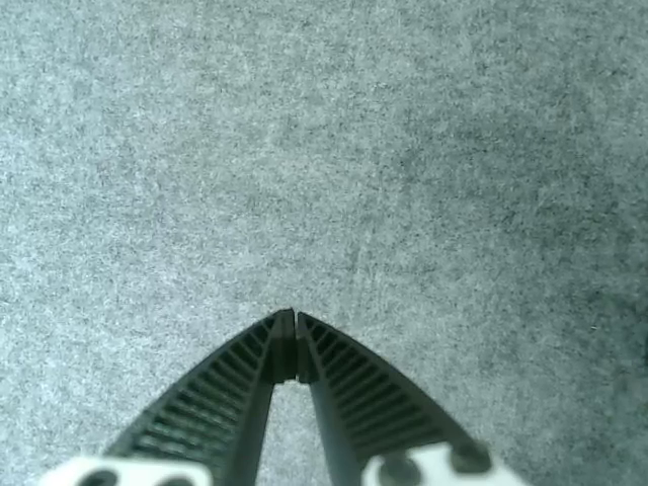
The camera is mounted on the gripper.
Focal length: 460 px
- larger camera distance pixel (638,200) or pixel (350,397): pixel (638,200)
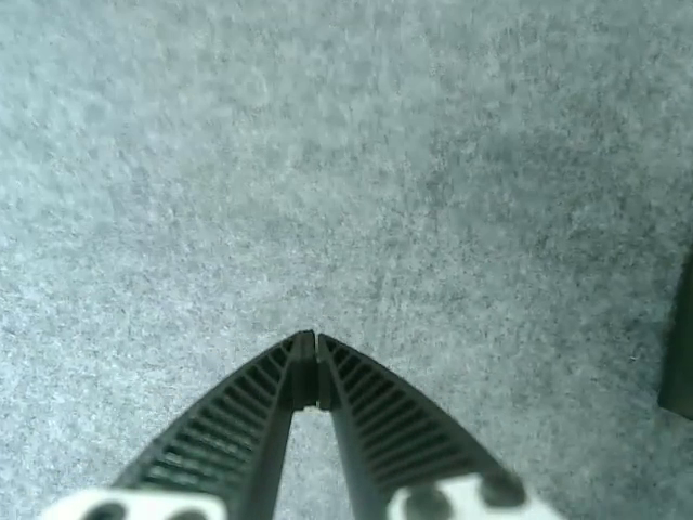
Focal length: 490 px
- larger camera distance pixel (508,501) or pixel (160,191): pixel (160,191)
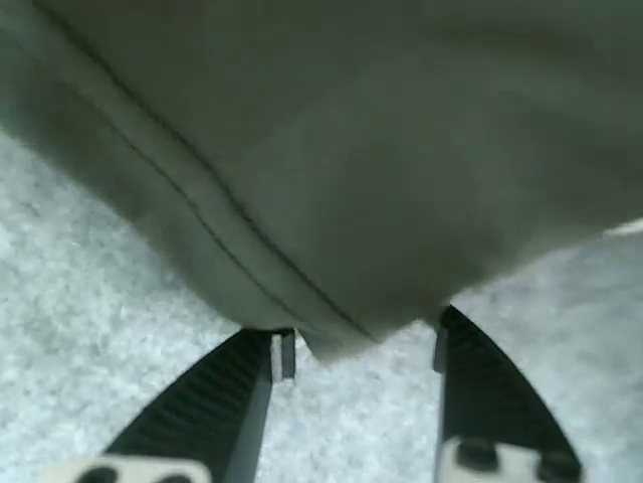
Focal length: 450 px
- larger camera distance pixel (168,209) or pixel (349,459): pixel (349,459)
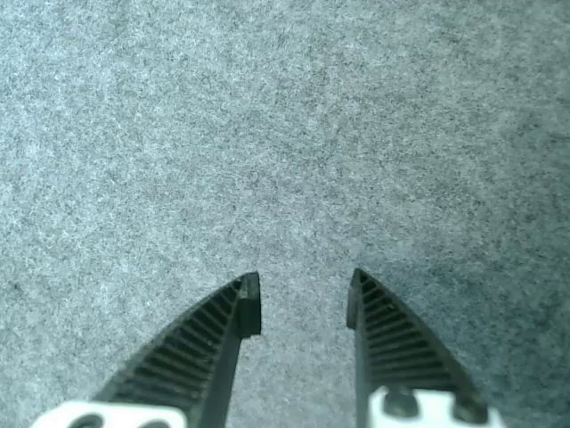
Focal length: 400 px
- larger camera distance pixel (410,338) or pixel (167,74): pixel (167,74)
